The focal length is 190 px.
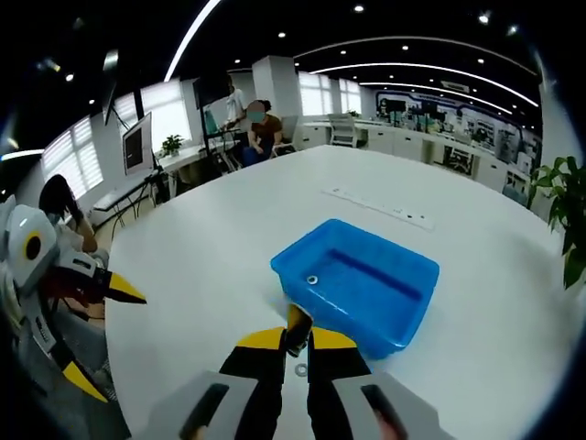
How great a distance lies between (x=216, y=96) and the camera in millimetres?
1324

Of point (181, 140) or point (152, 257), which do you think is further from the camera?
point (181, 140)

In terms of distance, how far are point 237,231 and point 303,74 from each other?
4888 millimetres

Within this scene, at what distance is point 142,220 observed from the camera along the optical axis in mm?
481

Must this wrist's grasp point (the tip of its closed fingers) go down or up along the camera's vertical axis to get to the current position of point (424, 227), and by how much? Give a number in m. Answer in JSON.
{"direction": "up", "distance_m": 0.069}

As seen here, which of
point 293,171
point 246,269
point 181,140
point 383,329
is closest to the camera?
point 383,329

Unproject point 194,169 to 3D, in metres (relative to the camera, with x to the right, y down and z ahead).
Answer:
(-1.388, -0.857, 2.303)

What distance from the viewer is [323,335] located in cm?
9.1

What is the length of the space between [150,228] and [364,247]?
52.5 cm

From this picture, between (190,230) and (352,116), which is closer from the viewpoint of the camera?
(190,230)

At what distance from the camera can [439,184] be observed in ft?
1.60

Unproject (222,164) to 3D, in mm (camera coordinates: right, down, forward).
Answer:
(-845, -769, 2016)

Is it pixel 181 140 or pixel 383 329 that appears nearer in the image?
pixel 383 329

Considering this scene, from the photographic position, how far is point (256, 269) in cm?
27.8

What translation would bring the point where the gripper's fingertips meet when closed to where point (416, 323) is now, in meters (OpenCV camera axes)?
(0.101, 0.018, 0.007)

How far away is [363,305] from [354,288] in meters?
0.03

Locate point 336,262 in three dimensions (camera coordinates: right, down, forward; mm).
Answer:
(58, 44, 269)

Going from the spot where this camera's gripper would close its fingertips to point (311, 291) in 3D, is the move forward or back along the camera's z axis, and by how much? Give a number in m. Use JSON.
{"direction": "forward", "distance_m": 0.050}

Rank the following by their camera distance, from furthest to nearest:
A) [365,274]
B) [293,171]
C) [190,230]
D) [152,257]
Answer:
[293,171]
[190,230]
[152,257]
[365,274]

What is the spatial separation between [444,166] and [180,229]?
151.53 inches

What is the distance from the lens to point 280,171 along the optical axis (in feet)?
2.12

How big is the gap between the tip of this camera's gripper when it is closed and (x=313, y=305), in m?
0.07

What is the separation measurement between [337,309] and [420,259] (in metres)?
0.12

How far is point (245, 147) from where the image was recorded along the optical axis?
2044 millimetres

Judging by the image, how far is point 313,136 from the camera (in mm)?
2688

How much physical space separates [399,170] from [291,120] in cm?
159.5

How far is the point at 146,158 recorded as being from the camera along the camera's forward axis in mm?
525
